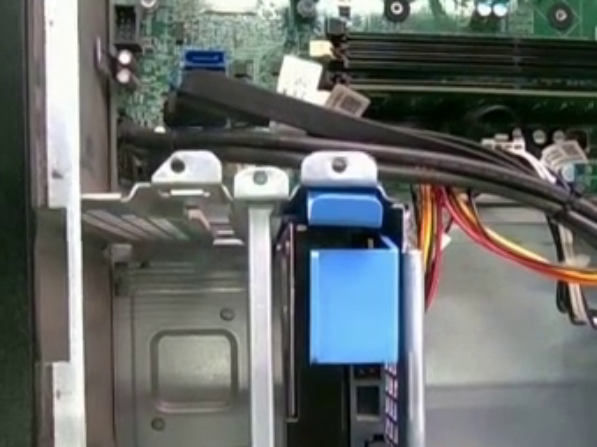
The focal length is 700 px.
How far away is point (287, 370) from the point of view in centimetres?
16.2

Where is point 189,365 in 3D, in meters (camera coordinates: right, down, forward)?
(-0.048, 0.063, 0.307)

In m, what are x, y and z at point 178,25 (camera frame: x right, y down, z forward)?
(-0.050, -0.083, 0.308)

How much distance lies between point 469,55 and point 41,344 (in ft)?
0.739

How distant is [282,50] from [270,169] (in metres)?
0.161

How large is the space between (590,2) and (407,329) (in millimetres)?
225

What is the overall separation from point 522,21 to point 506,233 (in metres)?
0.095

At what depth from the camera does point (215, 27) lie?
1.015 feet

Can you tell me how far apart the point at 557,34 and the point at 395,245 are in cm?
19.7

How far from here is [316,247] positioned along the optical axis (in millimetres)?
163

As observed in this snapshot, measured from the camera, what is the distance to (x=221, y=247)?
30.8 cm

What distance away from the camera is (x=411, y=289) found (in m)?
0.169

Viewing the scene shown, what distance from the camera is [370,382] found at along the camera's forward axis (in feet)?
0.533

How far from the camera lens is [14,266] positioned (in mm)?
140

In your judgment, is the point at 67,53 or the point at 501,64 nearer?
the point at 67,53

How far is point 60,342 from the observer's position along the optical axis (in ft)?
0.481

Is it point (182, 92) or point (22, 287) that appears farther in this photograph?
point (182, 92)

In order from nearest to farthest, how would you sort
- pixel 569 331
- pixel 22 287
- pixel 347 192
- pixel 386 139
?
pixel 22 287
pixel 347 192
pixel 386 139
pixel 569 331

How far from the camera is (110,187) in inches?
11.87

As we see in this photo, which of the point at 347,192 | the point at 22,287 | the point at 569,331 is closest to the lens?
the point at 22,287

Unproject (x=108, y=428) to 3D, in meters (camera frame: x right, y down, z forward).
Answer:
(-0.077, 0.083, 0.277)

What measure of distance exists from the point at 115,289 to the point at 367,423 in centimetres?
17.7
